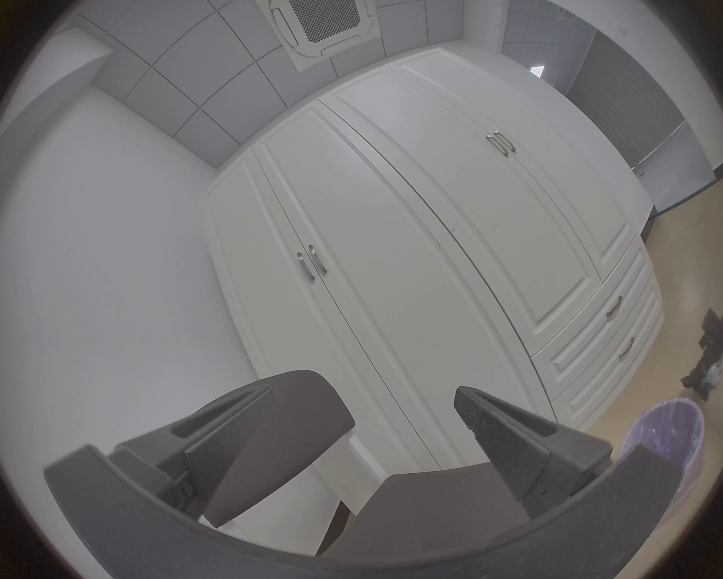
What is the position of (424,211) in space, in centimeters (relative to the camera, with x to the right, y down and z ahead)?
(18.9, -23.2, 56.2)

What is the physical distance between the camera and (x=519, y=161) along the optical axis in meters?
0.506

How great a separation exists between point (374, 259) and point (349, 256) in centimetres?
7.6

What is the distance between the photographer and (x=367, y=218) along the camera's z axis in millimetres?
598

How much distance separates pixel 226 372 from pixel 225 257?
0.475 metres

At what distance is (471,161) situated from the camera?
544 millimetres

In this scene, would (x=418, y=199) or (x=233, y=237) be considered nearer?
(x=418, y=199)

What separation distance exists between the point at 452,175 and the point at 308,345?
706 mm

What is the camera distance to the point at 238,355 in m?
0.807

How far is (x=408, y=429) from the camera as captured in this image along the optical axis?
19.99 inches

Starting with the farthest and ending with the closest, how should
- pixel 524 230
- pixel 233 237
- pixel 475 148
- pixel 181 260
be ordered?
pixel 181 260, pixel 233 237, pixel 475 148, pixel 524 230

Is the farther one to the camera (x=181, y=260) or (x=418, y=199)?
(x=181, y=260)

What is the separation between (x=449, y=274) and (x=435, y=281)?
4.6 cm

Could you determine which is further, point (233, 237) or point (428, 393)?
point (233, 237)

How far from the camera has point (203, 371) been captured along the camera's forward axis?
62.0cm

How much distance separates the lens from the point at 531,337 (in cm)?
45.9

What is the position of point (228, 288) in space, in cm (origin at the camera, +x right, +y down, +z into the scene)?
(-51.5, -0.5, 69.2)

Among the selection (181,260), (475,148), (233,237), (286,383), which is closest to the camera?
(286,383)

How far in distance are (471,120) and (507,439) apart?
3.057ft

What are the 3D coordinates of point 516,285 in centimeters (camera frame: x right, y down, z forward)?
(44.4, -1.3, 48.4)

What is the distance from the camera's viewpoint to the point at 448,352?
0.509 meters

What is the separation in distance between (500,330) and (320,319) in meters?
0.523

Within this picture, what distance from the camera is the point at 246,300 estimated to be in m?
0.666
